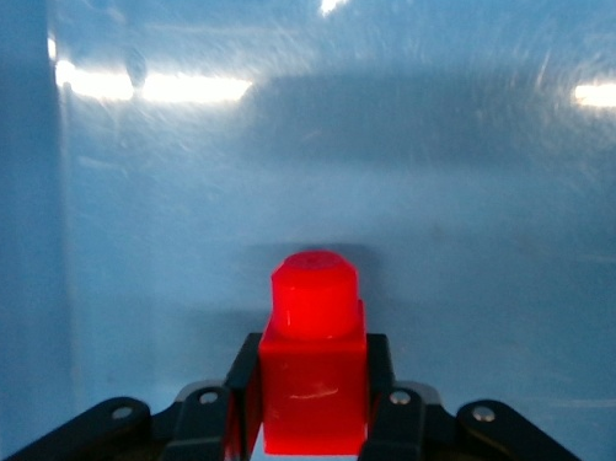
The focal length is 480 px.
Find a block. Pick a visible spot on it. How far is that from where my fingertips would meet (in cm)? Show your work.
Where the fingertips would meet: at (315, 380), depth ≈ 16.4 cm
Block: at (312, 380), depth ≈ 13.2 cm
Ahead = object depth − fingertip depth = 13.2 − 16.4 = -3.2 cm
Right of the fingertips ≈ 0.1 cm
Down from the fingertips ≈ -1.2 cm
Straight-line distance = √(ahead² + right² + down²) = √((-3.2)² + 0.1² + (-1.2)²) = 3.4 cm
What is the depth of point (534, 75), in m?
0.152
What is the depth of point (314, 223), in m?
0.162
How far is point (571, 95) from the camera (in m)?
0.153
